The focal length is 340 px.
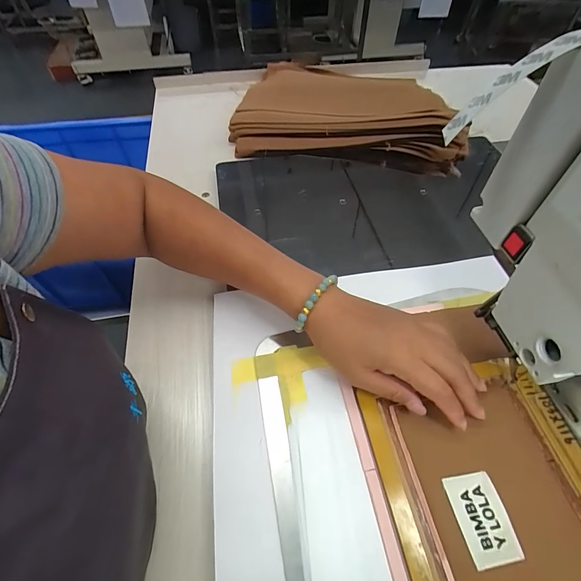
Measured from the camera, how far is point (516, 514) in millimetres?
264

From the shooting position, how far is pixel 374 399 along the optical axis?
312 mm

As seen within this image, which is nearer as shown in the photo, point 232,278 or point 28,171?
point 28,171

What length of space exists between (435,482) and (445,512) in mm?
20

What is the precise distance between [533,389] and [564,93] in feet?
0.803

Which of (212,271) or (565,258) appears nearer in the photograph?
(565,258)

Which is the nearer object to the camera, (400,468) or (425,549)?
(425,549)

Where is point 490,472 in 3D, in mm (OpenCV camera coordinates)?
(164, 149, 280)

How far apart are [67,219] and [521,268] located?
14.33 inches

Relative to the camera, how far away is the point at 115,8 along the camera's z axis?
83.09 inches

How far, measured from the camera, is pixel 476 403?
0.288 m

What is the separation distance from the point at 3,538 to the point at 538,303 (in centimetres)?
32.6

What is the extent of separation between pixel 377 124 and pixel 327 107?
0.289 ft

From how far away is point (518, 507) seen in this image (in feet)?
0.879

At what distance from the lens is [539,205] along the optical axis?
22.5 cm

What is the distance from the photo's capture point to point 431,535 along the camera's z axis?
25.4cm

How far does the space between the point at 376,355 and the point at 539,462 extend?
0.167 metres

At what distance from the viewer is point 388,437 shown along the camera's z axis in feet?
0.966

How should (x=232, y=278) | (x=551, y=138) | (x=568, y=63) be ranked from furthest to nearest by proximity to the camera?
(x=232, y=278), (x=551, y=138), (x=568, y=63)

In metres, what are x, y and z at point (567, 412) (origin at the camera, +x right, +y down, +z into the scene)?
(0.240, 0.106, 0.296)

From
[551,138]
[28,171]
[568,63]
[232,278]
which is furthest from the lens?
[232,278]

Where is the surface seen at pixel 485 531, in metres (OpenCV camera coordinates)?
(0.145, 0.179, 0.254)

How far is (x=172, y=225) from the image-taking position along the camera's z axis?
1.083ft
